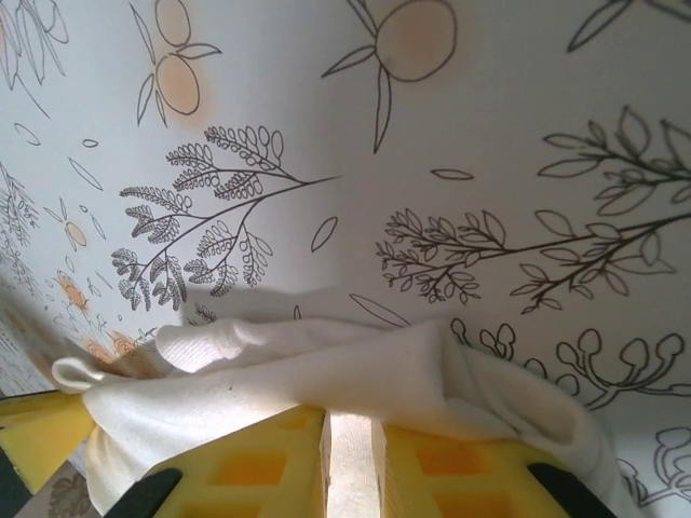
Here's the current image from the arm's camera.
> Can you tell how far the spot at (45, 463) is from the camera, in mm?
205 mm
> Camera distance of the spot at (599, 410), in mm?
67 mm
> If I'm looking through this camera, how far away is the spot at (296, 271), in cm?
9 cm
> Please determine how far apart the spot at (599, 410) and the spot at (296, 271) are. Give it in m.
0.06 m
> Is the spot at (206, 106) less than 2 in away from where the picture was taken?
Nope
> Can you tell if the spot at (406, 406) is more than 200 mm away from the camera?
Nope
